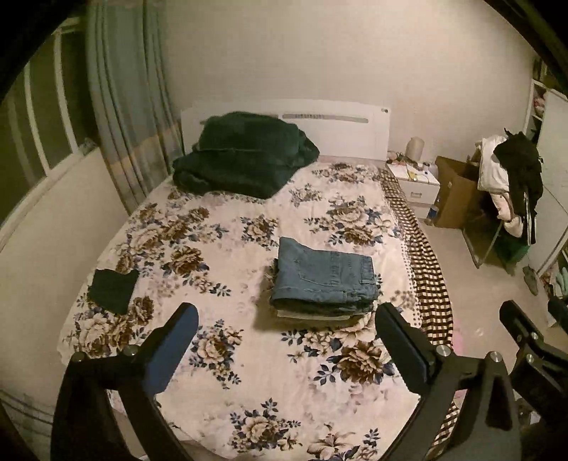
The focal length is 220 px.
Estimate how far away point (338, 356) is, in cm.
58.9
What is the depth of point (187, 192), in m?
1.256
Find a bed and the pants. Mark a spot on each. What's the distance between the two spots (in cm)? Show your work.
Bed: pixel (227, 372), depth ≈ 55.9 cm
Pants: pixel (325, 277), depth ≈ 61.0 cm
Difference in the image plane ≈ 41.5 cm
Depth difference = 61.0 − 55.9 = 5.1 cm
Total distance = √(difference in the image plane² + depth difference²) = √(41.5² + 5.1²) = 41.8 cm
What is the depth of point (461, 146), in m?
1.480
